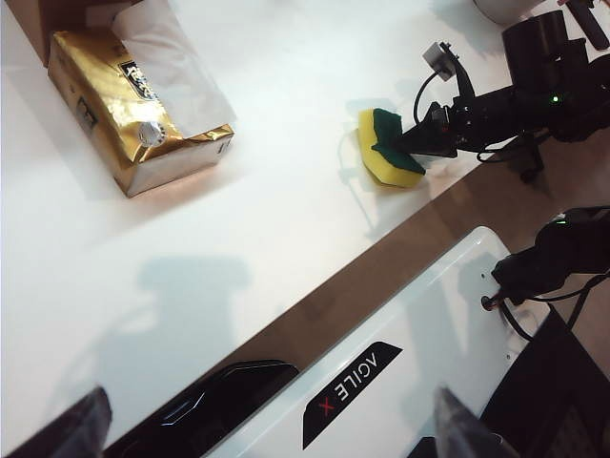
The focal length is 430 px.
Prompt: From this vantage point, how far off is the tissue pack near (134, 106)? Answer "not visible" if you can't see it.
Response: 358 mm.

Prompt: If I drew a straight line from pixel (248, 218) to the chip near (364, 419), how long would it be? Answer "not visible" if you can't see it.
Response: not visible

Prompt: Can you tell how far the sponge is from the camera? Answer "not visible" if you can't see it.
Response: 546 mm.

